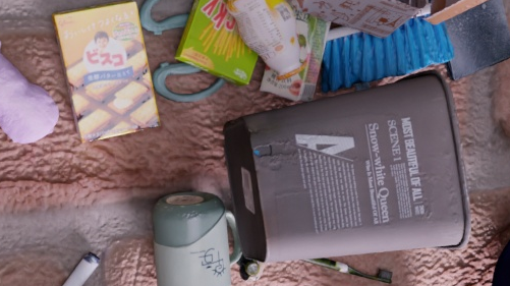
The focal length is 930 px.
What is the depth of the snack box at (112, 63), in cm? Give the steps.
Endpoints: (93, 7), (118, 136)
Physical size: about 14.1 cm
Size in pixels = sqrt((118 - 93)^2 + (136 - 7)^2) = 131 px
Distance = focal length * physical size / size in pixels = 930 * 14.1 / 131 = 100.1 cm
